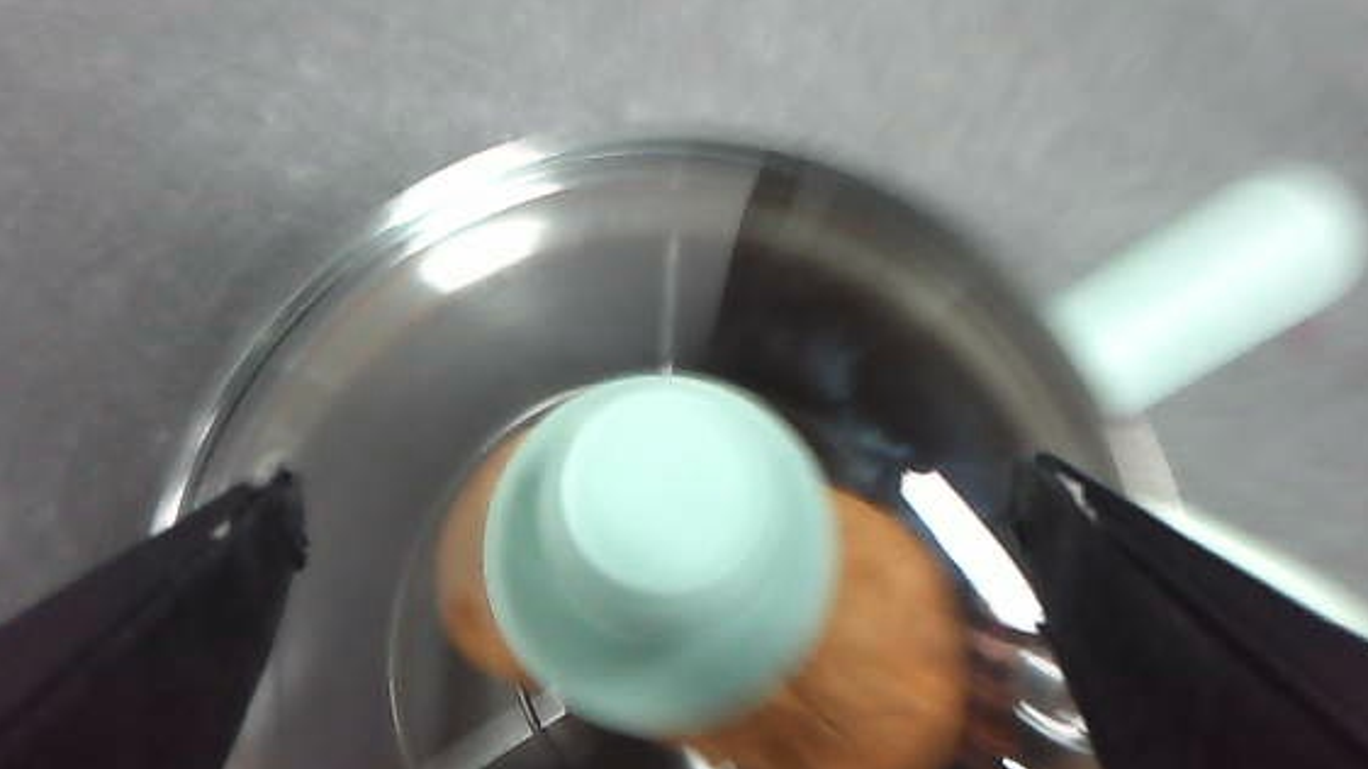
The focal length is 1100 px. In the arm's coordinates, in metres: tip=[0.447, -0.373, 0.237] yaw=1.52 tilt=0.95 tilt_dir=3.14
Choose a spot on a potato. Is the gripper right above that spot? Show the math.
Potato: at (838, 670)
Where the gripper would land: (677, 533)
Offset right in the image: about 0.021 m
Offset up in the image: about -0.005 m
Image right, in the arm's axes = (cos(yaw), sin(yaw)) = (cos(1.52), sin(1.52)) = (0.051, 0.999)
Image up, in the arm's axes = (-sin(yaw), cos(yaw)) = (-0.999, 0.051)
Move = offset right * image right + offset up * image up = 0.021 * (0.051, 0.999) + (-0.005) * (-0.999, 0.051) = (0.006, 0.021) m
Goal = tip + move = (0.447, -0.373) + (0.006, 0.021) = (0.453, -0.352) m
Length of the move = sqrt(0.006^2 + 0.021^2) = 0.022 m
Lined up (within 0.02 m)? 0.022 >= 0.02, so no
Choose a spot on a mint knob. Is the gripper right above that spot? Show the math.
Mint knob: at (663, 548)
Where the gripper would land: (677, 533)
Offset right in the image: about -0.002 m
Offset up in the image: about -0.002 m
Image right, in the arm's axes = (cos(yaw), sin(yaw)) = (cos(1.52), sin(1.52)) = (0.051, 0.999)
Image up, in the arm's axes = (-sin(yaw), cos(yaw)) = (-0.999, 0.051)
Move = offset right * image right + offset up * image up = -0.002 * (0.051, 0.999) + (-0.002) * (-0.999, 0.051) = (0.002, -0.002) m
Goal = tip + move = (0.447, -0.373) + (0.002, -0.002) = (0.449, -0.375) m
Length of the move = sqrt(0.002^2 + (-0.002)^2) = 0.003 m
Lined up (within 0.02 m)? 0.003 < 0.02, so yes
